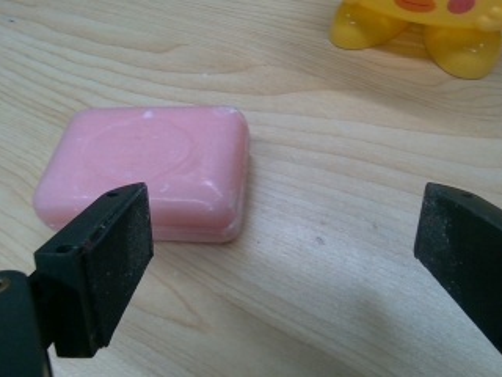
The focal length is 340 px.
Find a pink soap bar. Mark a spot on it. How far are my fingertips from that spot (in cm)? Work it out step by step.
Where the fingertips would meet: at (282, 208), depth ~ 11.2 cm
Pink soap bar: at (176, 148), depth ~ 12.8 cm
Forward = object depth - fingertip depth = 12.8 - 11.2 = 1.6 cm
Right of the fingertips ~ -3.8 cm
Down from the fingertips ~ -2.1 cm
Total distance = sqrt(forward**2 + right**2 + down**2) = sqrt(1.6**2 + (-3.8)**2 + (-2.1)**2) = 4.6 cm
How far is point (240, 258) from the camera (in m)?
0.13
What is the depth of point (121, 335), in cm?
12.1
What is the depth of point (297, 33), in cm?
20.3
